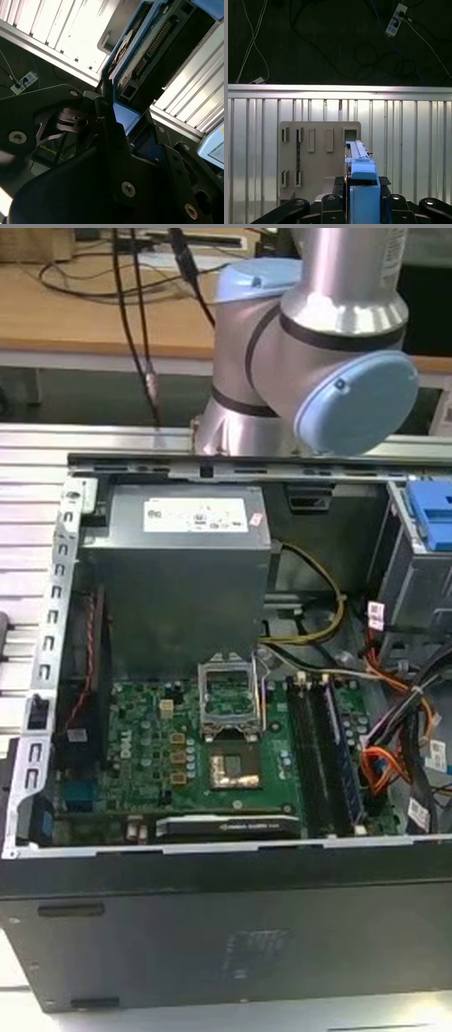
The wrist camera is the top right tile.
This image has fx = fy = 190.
1. Need to know the nearer one: the grey fixture plate at (317, 163) or the disk at (359, 156). Return JSON.
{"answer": "disk"}
2. Need to know the nearer one: the spot at pixel (445, 24) or the spot at pixel (308, 162). Return JSON.
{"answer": "spot at pixel (308, 162)"}
3. Need to know the nearer one: the spot at pixel (308, 15) or the spot at pixel (252, 132). Return JSON.
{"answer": "spot at pixel (252, 132)"}
4. Need to know the nearer one: the spot at pixel (368, 162) or the spot at pixel (346, 16). Return JSON.
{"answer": "spot at pixel (368, 162)"}
5. Would you say the spot at pixel (412, 126) sits under 70 cm away from the camera? Return JSON.
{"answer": true}
6. What's the distance between the grey fixture plate at (317, 163) and the spot at pixel (346, 16), in centimetres? Round it. Return JSON.
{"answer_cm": 118}
7. Please estimate how far the disk at (359, 156) lies from the spot at pixel (252, 132). In centimetres, please. Round it. Return JSON.
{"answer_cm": 41}
